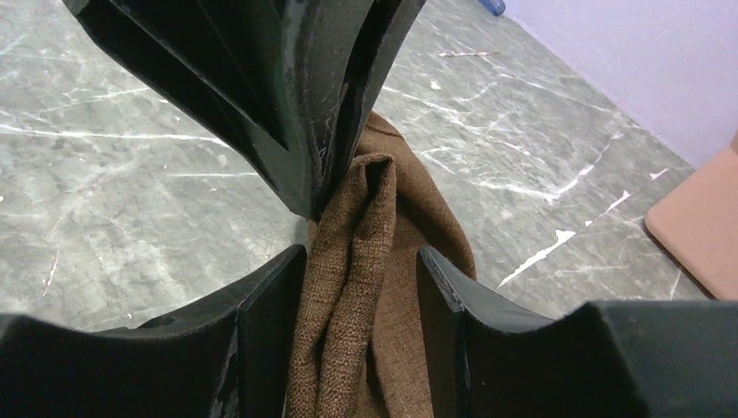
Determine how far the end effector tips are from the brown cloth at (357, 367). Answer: 4.9 centimetres.
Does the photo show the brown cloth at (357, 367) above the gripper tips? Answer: No.
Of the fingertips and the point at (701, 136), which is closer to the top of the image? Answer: The point at (701, 136).
